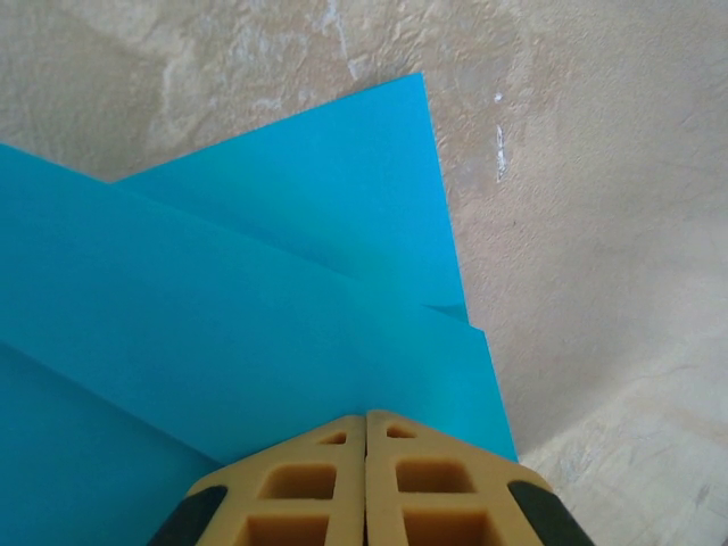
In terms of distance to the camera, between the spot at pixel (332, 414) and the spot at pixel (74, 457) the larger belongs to the spot at pixel (332, 414).
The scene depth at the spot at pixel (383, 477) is 7 centimetres.
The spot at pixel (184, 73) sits 6 centimetres from the camera.
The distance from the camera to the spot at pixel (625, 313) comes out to 16 centimetres.
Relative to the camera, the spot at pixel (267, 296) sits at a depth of 7 centimetres.
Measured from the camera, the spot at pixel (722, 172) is 18 centimetres away.
